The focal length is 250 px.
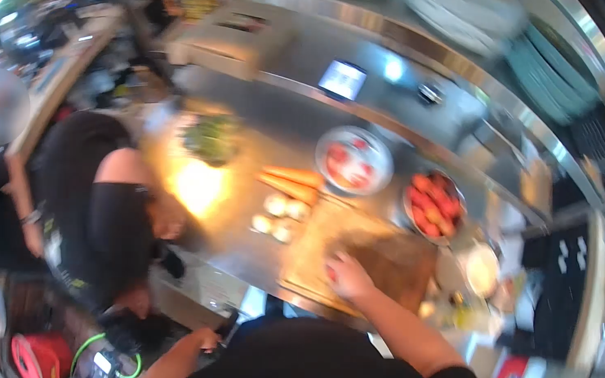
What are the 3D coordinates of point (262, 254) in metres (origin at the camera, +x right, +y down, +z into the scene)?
(-0.121, 0.203, 0.755)

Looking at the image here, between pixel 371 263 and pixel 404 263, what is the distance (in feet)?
0.356

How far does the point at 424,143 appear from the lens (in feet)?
1.999

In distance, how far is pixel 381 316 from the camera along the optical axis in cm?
48.6

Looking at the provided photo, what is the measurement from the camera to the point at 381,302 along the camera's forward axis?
0.513 m

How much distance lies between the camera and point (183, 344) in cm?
52.7

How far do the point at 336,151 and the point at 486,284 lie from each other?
25.30 inches

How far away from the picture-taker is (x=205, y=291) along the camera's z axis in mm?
1323

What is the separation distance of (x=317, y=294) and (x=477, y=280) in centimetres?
49.7

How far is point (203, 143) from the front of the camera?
0.736 m

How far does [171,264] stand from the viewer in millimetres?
1312

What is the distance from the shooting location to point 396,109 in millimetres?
739

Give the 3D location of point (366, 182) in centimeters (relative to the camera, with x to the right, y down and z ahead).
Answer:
(20.2, -2.1, 77.8)

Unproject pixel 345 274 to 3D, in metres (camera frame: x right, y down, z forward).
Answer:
(0.112, 0.212, 0.602)

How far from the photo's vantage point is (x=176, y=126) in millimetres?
759

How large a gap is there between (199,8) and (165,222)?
0.739 metres
